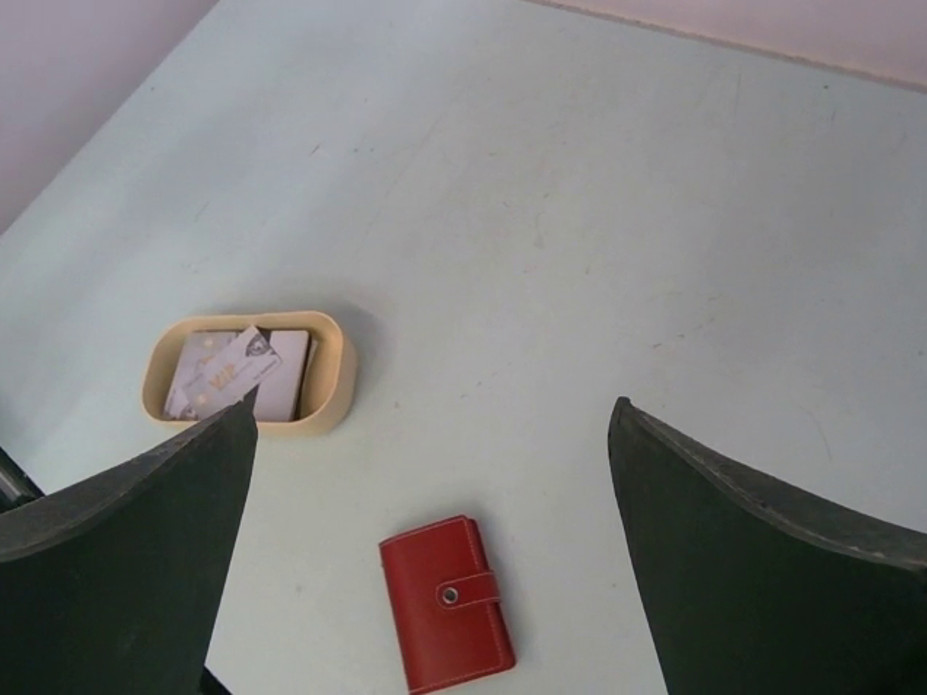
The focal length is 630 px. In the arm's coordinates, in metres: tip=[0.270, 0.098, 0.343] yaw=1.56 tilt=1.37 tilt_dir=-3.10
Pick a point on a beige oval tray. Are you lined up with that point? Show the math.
Beige oval tray: at (325, 397)
Where the gripper would land, going straight down: (556, 578)
Gap right in the picture ≈ -0.180 m
Gap up in the picture ≈ 0.150 m
Picture right, in the arm's axes = (cos(yaw), sin(yaw)) = (cos(1.56), sin(1.56)) = (0.011, 1.000)
Picture up, in the arm's axes = (-sin(yaw), cos(yaw)) = (-1.000, 0.011)
Move = gap right × picture right + gap up × picture up = -0.180 × (0.011, 1.000) + 0.150 × (-1.000, 0.011) = (-0.152, -0.178) m
Goal = tip + move = (0.270, 0.098) + (-0.152, -0.178) = (0.118, -0.080) m
Length of the move = √((-0.152)² + (-0.178)²) = 0.234 m
Lined up (within 0.02 m)? 0.234 ≥ 0.02, so no
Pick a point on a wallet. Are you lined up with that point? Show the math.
Wallet: at (455, 644)
Where the gripper would land, going straight down: (556, 578)
Gap right in the picture ≈ -0.067 m
Gap up in the picture ≈ -0.043 m
Picture right, in the arm's axes = (cos(yaw), sin(yaw)) = (cos(1.56), sin(1.56)) = (0.011, 1.000)
Picture up, in the arm's axes = (-sin(yaw), cos(yaw)) = (-1.000, 0.011)
Move = gap right × picture right + gap up × picture up = -0.067 × (0.011, 1.000) + (-0.043) × (-1.000, 0.011) = (0.042, -0.067) m
Goal = tip + move = (0.270, 0.098) + (0.042, -0.067) = (0.312, 0.031) m
Length of the move = √(0.042² + (-0.067)²) = 0.079 m
Lined up (within 0.02 m)? 0.079 ≥ 0.02, so no
